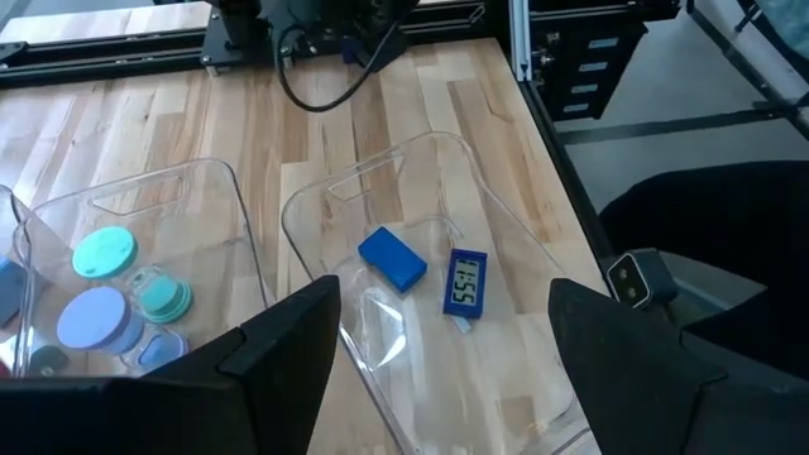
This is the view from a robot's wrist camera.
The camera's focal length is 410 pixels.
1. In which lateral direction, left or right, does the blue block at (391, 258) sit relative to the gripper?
Left
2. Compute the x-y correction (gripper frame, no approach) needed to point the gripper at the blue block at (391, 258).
Left: 1.0 in, then down: 4.1 in
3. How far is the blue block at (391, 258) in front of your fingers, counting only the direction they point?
10.4 in
